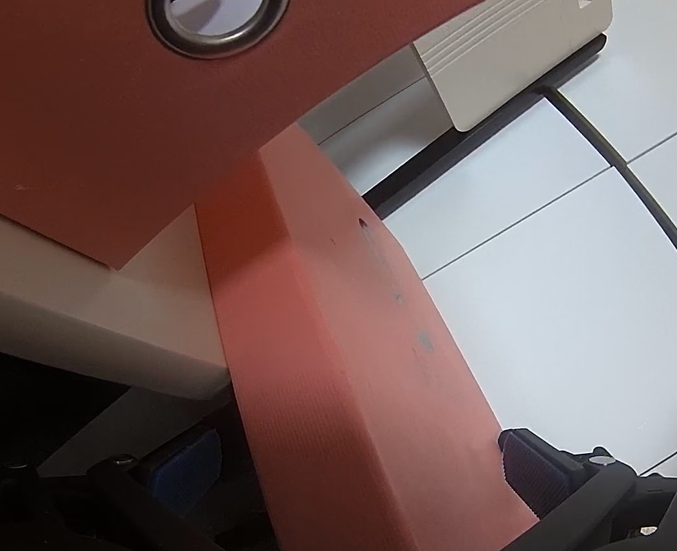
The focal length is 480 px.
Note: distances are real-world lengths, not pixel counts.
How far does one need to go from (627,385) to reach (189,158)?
1.718ft

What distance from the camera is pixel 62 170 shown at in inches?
3.43

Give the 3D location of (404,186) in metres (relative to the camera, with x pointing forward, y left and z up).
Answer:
(0.648, -0.088, 0.122)

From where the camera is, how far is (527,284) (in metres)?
0.552

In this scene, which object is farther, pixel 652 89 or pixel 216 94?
pixel 652 89

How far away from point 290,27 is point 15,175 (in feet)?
0.205

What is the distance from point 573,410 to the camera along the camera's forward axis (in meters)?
0.477

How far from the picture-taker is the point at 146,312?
0.377 feet

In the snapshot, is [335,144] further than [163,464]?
Yes

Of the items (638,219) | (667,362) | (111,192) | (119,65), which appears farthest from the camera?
(638,219)

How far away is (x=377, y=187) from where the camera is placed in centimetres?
66.2

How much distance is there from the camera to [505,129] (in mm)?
642

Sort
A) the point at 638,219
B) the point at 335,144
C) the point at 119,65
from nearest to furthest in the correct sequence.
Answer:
the point at 119,65
the point at 638,219
the point at 335,144

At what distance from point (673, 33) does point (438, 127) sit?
0.447 m

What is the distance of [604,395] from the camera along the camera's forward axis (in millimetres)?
467

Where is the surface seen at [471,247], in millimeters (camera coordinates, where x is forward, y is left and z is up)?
(602, -170, 37)

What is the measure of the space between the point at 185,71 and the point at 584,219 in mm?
571

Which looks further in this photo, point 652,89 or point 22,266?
point 652,89

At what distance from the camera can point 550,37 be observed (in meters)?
0.552

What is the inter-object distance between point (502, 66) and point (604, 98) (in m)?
0.176

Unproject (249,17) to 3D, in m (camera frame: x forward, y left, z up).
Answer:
(0.081, 0.017, 0.049)

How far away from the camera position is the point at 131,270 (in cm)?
12.0
